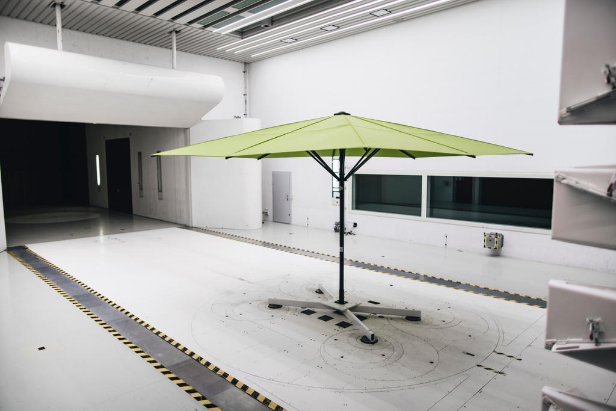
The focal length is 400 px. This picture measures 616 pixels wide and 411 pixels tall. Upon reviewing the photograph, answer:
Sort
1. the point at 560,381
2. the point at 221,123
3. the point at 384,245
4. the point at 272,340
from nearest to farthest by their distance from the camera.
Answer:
the point at 560,381 → the point at 272,340 → the point at 384,245 → the point at 221,123

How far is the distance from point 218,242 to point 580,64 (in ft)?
32.4

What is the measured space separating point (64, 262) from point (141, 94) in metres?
4.43

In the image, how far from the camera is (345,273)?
792 cm

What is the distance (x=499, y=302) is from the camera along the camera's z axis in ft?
20.7

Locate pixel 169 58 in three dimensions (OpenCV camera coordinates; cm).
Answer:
(-471, -501, 1345)

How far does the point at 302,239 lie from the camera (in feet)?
37.6

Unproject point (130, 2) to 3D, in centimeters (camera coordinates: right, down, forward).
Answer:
(-414, -472, 923)

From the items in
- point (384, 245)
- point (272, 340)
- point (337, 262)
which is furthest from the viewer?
point (384, 245)

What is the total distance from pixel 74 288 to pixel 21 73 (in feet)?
15.2

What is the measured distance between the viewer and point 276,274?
7809 mm

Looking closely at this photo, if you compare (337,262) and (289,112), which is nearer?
(337,262)

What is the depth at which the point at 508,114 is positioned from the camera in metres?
8.92

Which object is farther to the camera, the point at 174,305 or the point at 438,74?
the point at 438,74

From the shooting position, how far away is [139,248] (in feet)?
33.3

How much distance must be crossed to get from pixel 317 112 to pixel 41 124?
17.5 metres

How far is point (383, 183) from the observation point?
12453 millimetres

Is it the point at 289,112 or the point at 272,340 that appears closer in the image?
the point at 272,340

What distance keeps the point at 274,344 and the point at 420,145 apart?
2904mm

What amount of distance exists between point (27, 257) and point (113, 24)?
6.48 m

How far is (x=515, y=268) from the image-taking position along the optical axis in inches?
324

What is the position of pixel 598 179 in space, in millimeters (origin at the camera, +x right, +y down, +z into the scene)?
(1505, -137, 2053)

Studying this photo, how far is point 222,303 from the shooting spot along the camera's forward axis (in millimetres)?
6203
